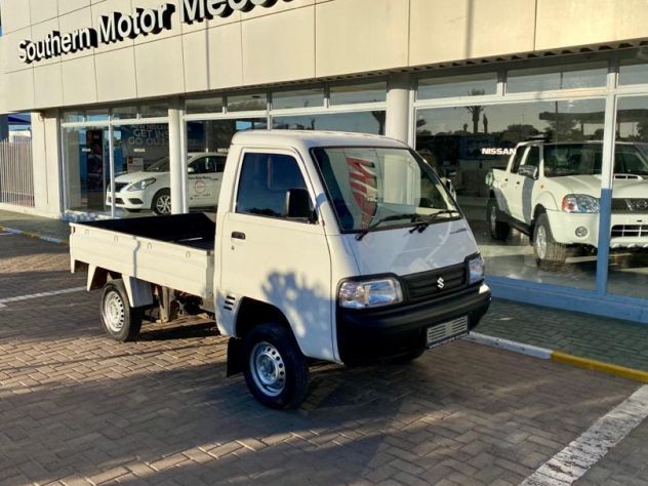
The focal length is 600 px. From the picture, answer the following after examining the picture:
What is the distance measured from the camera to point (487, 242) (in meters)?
8.89

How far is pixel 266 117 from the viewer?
36.9 feet

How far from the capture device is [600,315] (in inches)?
293

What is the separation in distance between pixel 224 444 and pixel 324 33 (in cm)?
674

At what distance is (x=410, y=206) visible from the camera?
4926 millimetres

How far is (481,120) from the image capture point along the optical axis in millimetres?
8478

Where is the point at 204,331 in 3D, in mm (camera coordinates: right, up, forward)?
(-1344, -996, 6750)

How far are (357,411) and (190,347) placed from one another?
223 cm

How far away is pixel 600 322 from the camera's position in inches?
282

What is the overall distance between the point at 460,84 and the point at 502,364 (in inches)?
169

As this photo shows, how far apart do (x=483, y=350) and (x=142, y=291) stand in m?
3.54

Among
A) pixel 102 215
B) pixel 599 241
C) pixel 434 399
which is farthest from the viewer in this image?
pixel 102 215

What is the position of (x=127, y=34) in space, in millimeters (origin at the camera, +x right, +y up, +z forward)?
(-4267, 4535, 12924)

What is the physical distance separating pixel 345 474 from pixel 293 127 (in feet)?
25.2

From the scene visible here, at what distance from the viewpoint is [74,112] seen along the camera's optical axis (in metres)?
16.6

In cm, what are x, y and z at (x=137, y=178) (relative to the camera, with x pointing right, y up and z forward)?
(-449, 155, 1441)

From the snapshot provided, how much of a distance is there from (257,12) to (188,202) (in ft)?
15.7

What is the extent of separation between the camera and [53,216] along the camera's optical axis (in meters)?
17.2

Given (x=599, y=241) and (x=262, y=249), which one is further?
(x=599, y=241)

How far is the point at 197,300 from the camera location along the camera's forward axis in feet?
19.4

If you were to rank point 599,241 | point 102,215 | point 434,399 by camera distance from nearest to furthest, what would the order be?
point 434,399 → point 599,241 → point 102,215

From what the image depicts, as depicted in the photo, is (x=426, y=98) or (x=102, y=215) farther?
(x=102, y=215)

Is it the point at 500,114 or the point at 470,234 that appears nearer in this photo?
the point at 470,234
